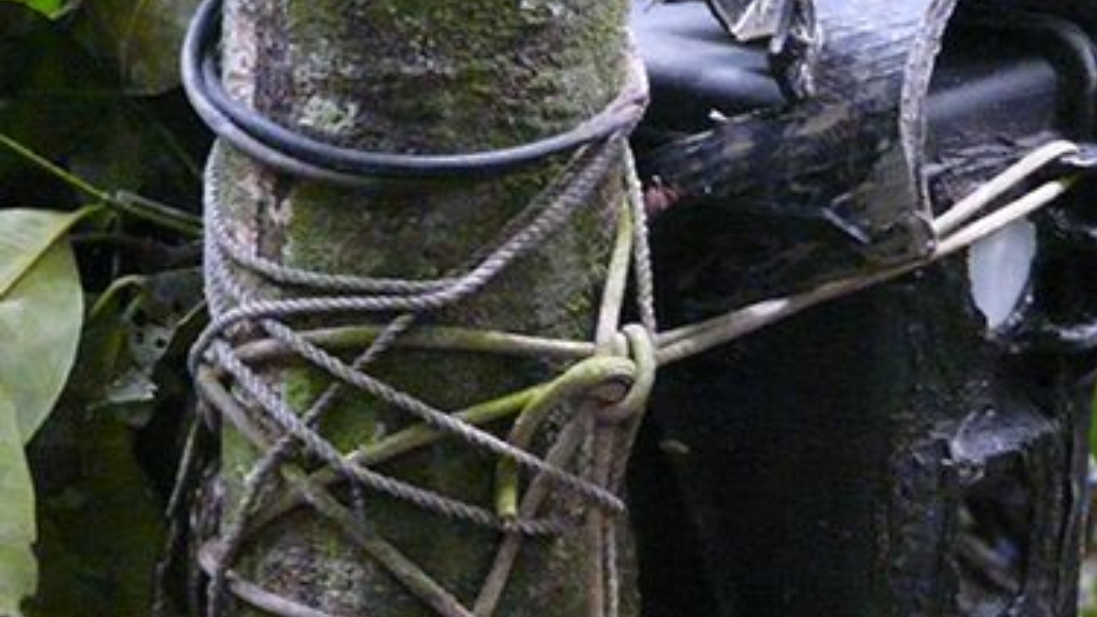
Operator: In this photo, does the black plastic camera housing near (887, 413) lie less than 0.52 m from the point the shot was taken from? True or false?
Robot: false
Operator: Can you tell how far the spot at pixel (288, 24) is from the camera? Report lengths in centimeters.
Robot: 72.2 cm
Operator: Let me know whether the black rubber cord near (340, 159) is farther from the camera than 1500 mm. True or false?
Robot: false
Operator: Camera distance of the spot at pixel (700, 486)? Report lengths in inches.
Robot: 31.2 in
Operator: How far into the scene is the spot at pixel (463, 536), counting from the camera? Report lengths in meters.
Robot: 0.725 m
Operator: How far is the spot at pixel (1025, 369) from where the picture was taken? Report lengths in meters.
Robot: 0.822 m
